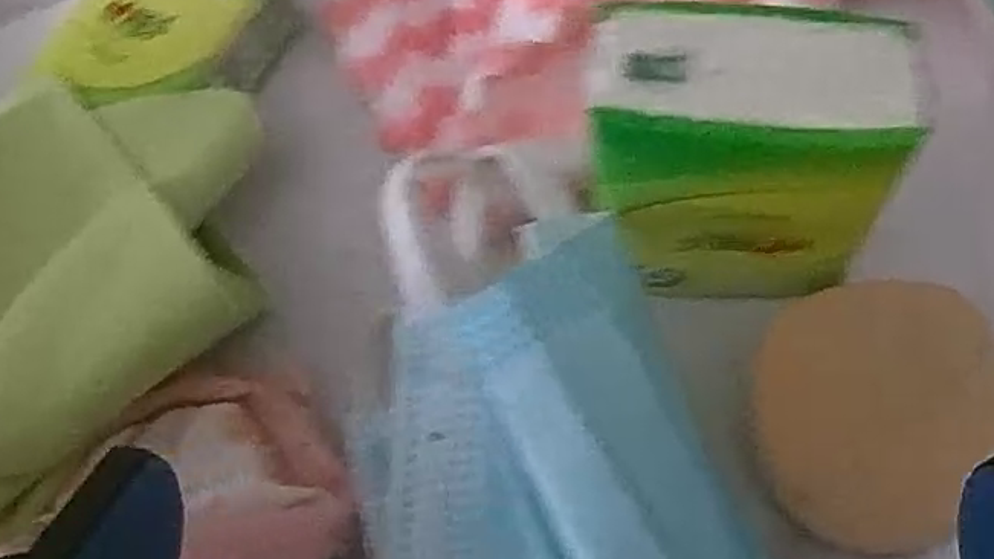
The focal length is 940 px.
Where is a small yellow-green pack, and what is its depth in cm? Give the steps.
Pixel: (753, 141)
Edges: (591, 148), (916, 148)
Apparent size = 916 - 591 = 325 px
Real size ≈ 4.5 cm
Depth = focal length * real size / apparent size = 940 * 4.5 / 325 = 13.0 cm
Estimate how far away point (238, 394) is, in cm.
15.7
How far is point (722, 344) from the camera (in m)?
0.17
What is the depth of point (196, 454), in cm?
14.7
